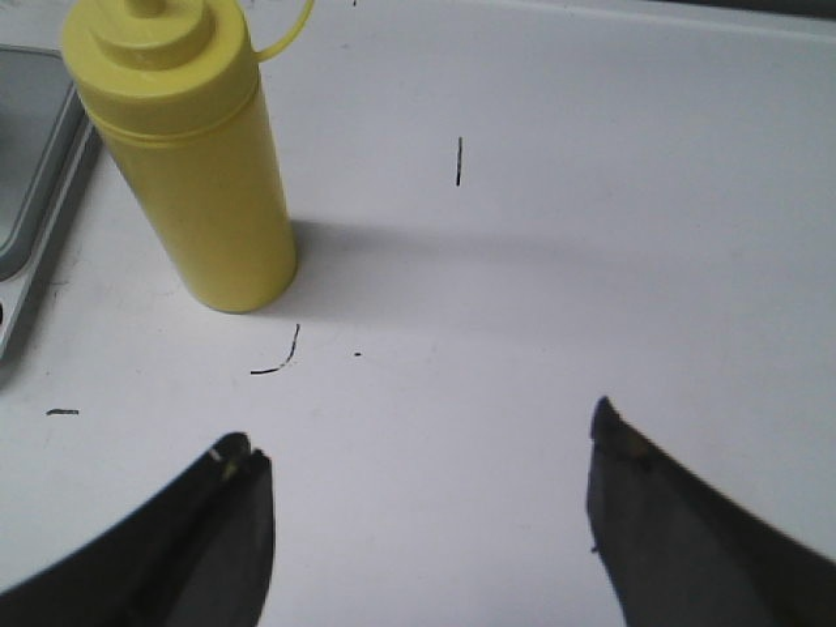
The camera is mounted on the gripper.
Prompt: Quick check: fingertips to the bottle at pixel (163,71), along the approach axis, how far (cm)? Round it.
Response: 13cm

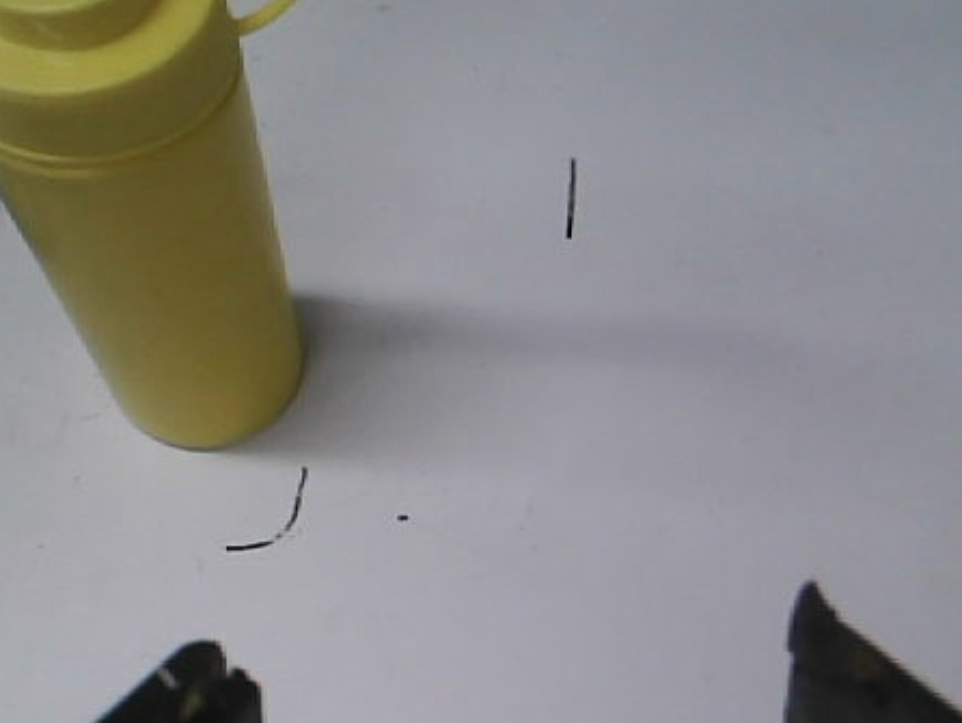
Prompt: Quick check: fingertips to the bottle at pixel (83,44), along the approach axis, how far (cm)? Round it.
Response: 12cm

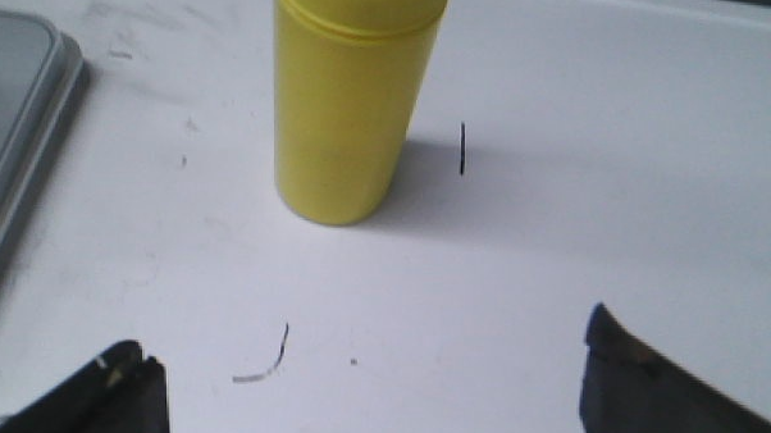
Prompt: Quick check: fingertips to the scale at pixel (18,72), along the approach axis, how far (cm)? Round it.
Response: 22cm

